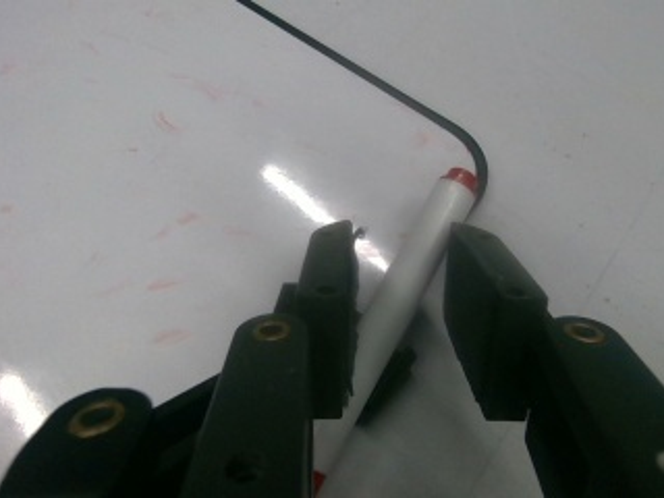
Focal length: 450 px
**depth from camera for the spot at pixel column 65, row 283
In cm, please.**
11.7

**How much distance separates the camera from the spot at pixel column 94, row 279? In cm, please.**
11.7

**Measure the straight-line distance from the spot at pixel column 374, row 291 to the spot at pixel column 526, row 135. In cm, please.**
8.0

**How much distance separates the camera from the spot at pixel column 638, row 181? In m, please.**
0.133

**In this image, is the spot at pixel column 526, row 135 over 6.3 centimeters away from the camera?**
yes

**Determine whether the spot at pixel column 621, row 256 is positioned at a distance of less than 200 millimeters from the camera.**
yes

